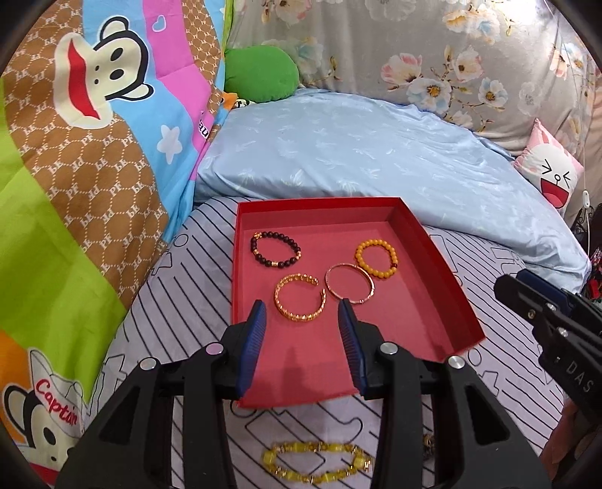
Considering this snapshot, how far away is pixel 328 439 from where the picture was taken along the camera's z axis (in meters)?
0.151

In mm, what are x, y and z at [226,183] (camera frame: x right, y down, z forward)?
(-128, -105, 373)

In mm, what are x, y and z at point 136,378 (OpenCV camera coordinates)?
(-55, 45, 53)

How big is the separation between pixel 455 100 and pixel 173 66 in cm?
112.7

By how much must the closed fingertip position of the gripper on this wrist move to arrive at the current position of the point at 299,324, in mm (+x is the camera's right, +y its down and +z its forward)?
(-1, 48, 102)

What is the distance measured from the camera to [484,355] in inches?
7.82

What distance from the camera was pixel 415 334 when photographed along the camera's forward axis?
0.741 feet

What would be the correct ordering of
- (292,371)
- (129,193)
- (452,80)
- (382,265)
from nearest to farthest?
(292,371), (129,193), (382,265), (452,80)

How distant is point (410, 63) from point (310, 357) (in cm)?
111.2

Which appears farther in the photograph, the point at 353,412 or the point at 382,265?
the point at 382,265

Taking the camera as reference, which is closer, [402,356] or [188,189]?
[402,356]

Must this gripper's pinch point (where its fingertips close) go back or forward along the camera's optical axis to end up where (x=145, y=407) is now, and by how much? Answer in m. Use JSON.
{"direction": "back", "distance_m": 0.088}

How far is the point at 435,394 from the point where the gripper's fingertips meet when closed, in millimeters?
88

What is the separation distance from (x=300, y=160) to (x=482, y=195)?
0.429 metres

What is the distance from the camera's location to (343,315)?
0.355 feet

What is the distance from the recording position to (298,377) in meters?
0.192

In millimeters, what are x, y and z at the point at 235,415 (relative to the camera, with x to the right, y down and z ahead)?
(-59, 154, 161)

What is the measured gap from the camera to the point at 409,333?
0.227 m

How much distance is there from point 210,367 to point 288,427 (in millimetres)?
154

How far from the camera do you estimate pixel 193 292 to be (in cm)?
24.7

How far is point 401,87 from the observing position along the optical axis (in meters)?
0.795

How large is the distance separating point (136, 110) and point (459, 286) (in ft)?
1.547

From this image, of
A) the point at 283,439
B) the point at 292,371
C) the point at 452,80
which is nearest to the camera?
the point at 283,439

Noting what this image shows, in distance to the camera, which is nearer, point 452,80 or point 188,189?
point 188,189

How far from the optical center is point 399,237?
331 millimetres

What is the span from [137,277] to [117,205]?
95mm

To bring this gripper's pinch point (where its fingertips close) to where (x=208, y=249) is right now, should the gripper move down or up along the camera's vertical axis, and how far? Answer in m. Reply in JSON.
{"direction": "up", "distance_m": 0.028}
